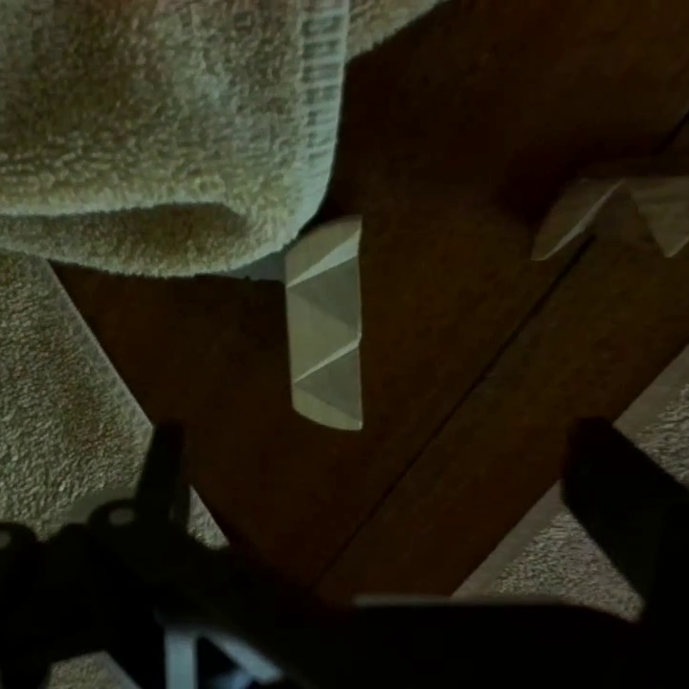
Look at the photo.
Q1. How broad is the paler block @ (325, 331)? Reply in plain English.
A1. Measured across, the paler block @ (325, 331) comes to 2.3 centimetres.

